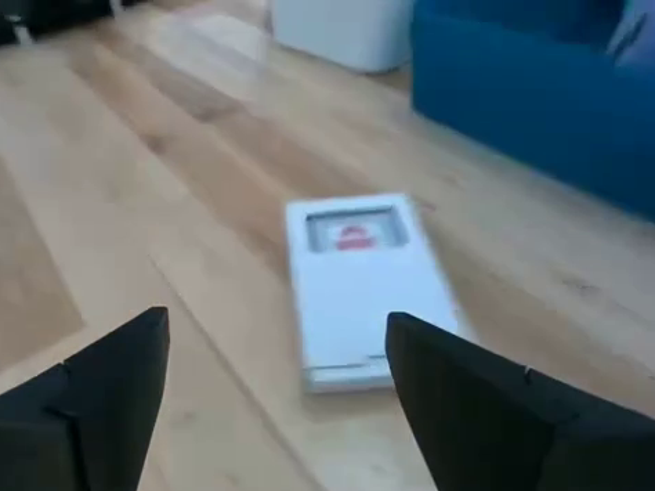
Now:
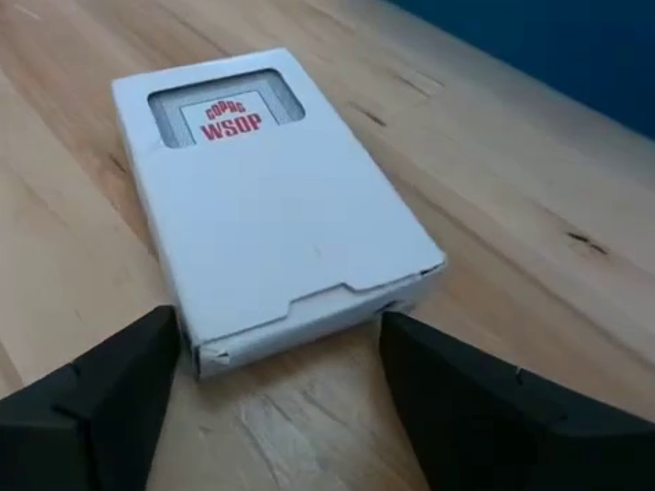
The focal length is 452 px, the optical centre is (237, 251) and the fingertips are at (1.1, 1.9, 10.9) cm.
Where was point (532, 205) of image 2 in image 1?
[543, 263]
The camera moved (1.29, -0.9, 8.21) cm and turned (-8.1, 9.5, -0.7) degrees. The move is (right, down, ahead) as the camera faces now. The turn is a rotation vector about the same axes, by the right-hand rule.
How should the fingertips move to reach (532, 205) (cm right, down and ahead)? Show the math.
Match in image 1: (543, 263)
Lens distortion: small
With the camera's turn undone = (543, 263) rotated by (8.1, -9.5, 0.7) degrees = (445, 204)
Shift in x = 445 − 532 = -87 px
Pixels from centre = 445 − 237 = 208 px
Depth = (focal length × move right − pixels from centre × move ahead) / shift = (452 × 1.29 − 208 × 8.21) / (-87) = (583.08 − 1707.68) / (-87) = -1124.6 / (-87) = 12.9 cm
Right of the camera = (x − centre x) × depth / focal length = (532 − 237) × 12.9 / 452 = 8.4 cm
Down from the camera = (y − centre y) × depth / focal length = (205 − 251) × 12.9 / 452 = -1.3 cm
Offset = (right, down, depth) − fingertips = (8.4, -1.3, 12.9) − (1.1, 1.9, 10.9) = (7.3, -3.2, 2.0) cm
Is that point where the fingertips would close? no
